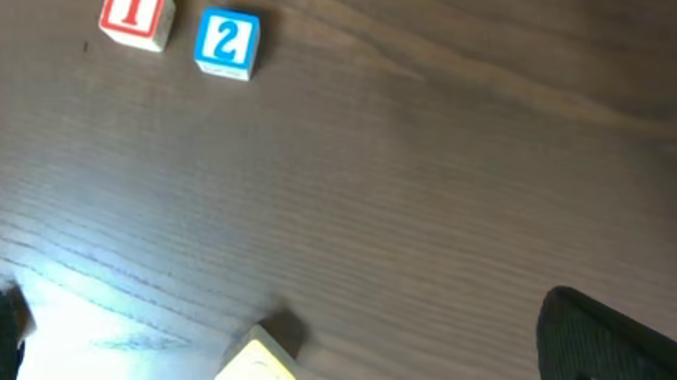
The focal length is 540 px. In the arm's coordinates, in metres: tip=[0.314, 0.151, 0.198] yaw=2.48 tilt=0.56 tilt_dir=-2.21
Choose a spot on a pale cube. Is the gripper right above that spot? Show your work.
Pale cube: at (260, 374)
Going straight down, the gripper lands at: (276, 245)
Offset right in the image ≈ -0.008 m
Offset up in the image ≈ -0.061 m
Image right, in the arm's axes = (cos(yaw), sin(yaw)) = (cos(2.48), sin(2.48)) = (-0.789, 0.614)
Image up, in the arm's axes = (-sin(yaw), cos(yaw)) = (-0.614, -0.789)
Move = offset right * image right + offset up * image up = -0.008 * (-0.789, 0.614) + (-0.061) * (-0.614, -0.789) = (0.044, 0.043) m
New position = tip + move = (0.314, 0.151) + (0.044, 0.043) = (0.358, 0.194) m
Length of the move = sqrt(0.044^2 + 0.043^2) = 0.062 m
Lined up (within 0.02 m)? 0.062 >= 0.02, so no
